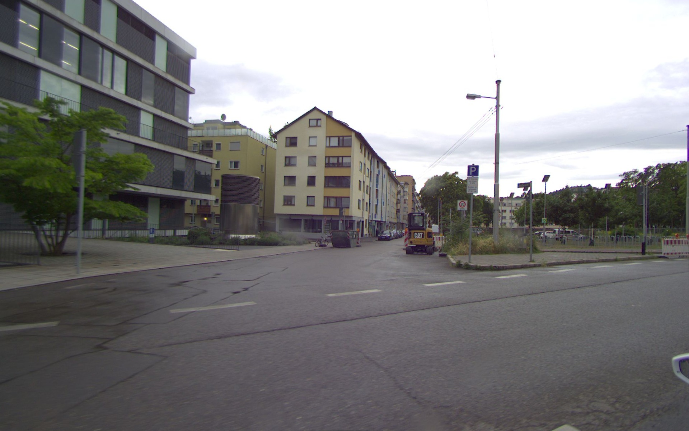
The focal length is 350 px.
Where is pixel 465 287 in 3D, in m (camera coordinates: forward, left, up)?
(8.31, -2.78, -1.56)

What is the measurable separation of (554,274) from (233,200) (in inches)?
1008

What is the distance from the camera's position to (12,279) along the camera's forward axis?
7800 millimetres

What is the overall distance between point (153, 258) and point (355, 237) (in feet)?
70.5

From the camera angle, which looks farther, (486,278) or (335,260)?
(335,260)

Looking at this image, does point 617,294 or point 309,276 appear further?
point 309,276

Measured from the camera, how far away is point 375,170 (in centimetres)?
6564

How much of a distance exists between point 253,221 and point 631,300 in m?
28.0

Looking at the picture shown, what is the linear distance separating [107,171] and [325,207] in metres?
36.1

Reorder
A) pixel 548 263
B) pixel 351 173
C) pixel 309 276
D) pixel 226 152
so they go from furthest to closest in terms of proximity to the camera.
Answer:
pixel 226 152 → pixel 351 173 → pixel 548 263 → pixel 309 276

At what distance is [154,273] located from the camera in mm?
9729

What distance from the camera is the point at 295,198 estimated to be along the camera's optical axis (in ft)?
168

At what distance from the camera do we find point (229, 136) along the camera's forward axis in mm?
53997

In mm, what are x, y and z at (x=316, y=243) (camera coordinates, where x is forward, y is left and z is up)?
(29164, 2508, -2006)

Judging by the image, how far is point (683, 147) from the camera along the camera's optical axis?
93.5 ft

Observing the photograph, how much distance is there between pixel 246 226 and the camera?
30.8m

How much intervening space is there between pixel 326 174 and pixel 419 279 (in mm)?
41661

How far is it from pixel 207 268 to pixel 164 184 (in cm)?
2365

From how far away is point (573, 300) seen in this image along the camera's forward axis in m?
7.02

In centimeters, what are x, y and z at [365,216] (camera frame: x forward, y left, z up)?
(6061, -315, 33)

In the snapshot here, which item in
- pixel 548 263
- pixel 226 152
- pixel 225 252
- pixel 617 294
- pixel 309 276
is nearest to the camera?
pixel 617 294

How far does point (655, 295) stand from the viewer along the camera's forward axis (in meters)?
7.58

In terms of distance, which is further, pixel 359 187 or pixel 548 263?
pixel 359 187
